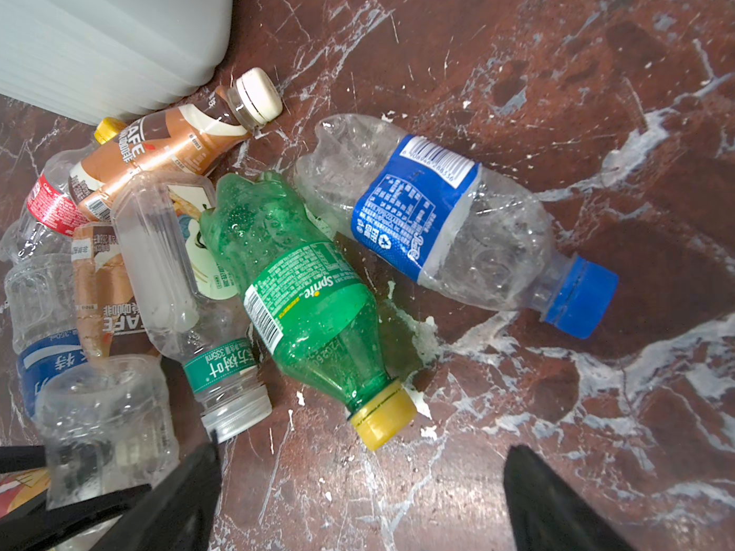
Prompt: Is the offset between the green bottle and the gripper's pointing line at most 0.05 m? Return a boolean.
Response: True

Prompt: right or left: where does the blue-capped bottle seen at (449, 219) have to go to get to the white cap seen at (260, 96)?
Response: Left

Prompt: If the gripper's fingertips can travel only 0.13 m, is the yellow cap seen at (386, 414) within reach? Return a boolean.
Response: True

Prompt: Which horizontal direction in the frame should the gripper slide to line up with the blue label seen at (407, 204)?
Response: Right

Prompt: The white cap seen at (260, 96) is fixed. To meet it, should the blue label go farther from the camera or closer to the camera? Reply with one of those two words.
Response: Farther

